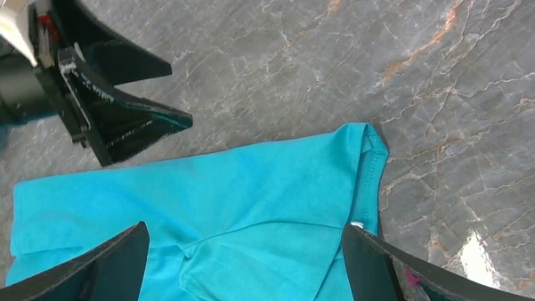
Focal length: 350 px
Prompt: How far across, left or right, is the teal cloth at <247, 221> from the jaws (mm)? Return JSON. Positive means right.
Response: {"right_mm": 1}

Prompt: Quick check: fingertips to the teal cloth at <247, 221>, along the approach axis, how far (mm)? Return JSON.
Response: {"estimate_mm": 121}

